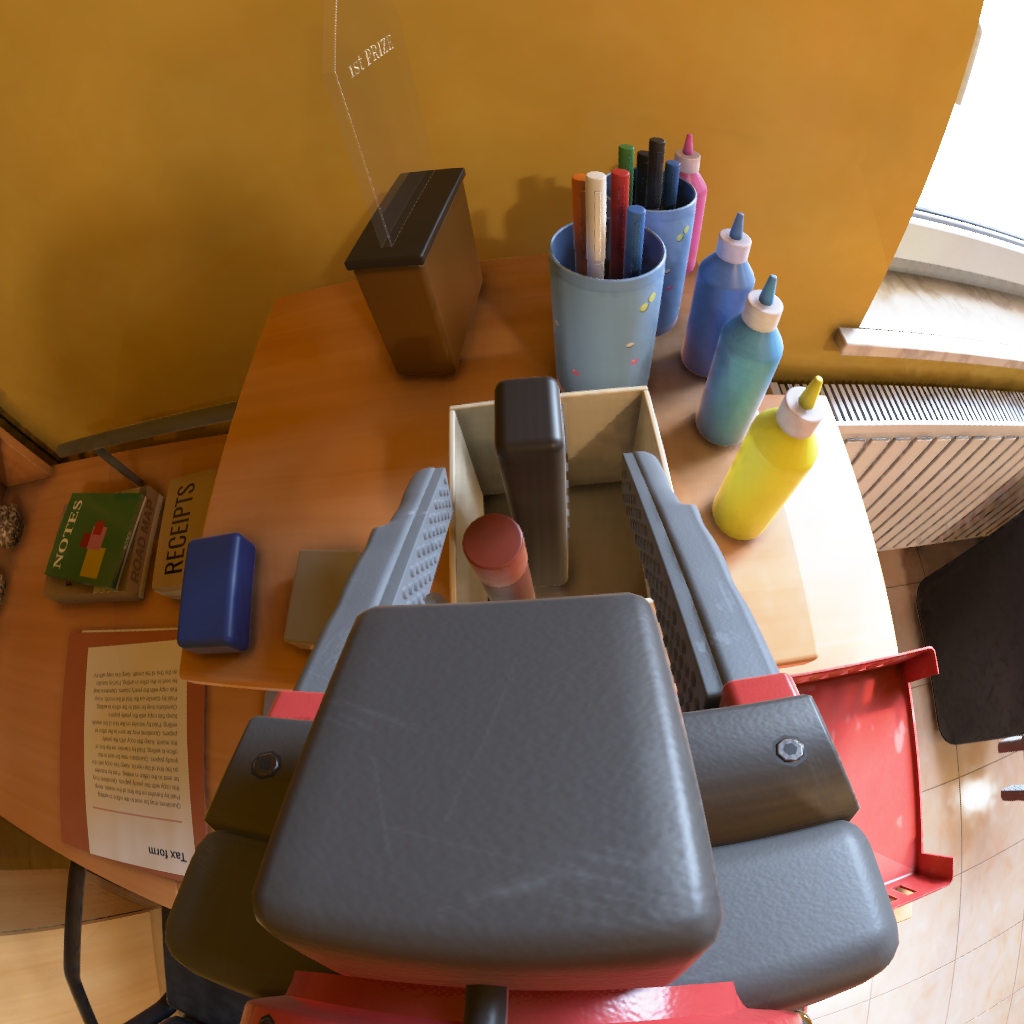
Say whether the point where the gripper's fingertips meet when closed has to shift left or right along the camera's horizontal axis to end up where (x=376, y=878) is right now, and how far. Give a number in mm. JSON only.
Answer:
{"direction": "left", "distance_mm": 16}

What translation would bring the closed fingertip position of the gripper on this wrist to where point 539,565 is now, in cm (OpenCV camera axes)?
(0.7, 3.7, 9.6)

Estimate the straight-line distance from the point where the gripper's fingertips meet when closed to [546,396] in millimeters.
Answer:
32

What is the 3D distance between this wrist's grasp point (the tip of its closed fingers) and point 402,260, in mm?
197

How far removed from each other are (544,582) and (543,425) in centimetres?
13.9

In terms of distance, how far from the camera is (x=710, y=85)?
32.1cm

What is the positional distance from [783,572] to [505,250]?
1.394ft

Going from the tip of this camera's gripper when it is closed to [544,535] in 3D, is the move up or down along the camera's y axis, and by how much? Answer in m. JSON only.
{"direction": "down", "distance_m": 0.020}

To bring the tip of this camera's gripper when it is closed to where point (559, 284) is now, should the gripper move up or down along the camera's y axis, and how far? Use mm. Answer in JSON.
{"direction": "up", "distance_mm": 119}

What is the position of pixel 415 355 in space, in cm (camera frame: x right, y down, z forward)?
(-7.2, -11.6, 36.6)

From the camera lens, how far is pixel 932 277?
0.622m

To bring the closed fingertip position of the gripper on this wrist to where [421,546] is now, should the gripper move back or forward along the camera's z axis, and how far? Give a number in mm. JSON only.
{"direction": "back", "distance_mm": 38}

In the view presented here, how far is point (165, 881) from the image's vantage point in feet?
1.324

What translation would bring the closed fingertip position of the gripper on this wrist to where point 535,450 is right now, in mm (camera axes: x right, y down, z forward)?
(0, -11, 1)

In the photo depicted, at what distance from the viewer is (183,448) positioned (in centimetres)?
68.1

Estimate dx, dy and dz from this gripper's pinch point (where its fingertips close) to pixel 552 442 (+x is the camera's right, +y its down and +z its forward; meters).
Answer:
(0.006, -0.013, 0.000)

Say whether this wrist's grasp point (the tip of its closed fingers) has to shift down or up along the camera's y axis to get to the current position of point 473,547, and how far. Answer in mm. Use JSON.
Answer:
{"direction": "down", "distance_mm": 23}

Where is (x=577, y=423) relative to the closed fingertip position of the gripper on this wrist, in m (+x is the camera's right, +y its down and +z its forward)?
(0.027, -0.037, 0.099)

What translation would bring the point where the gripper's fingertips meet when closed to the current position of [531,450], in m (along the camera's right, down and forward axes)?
(-0.001, -0.011, 0.001)

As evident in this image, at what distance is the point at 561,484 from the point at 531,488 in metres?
0.011
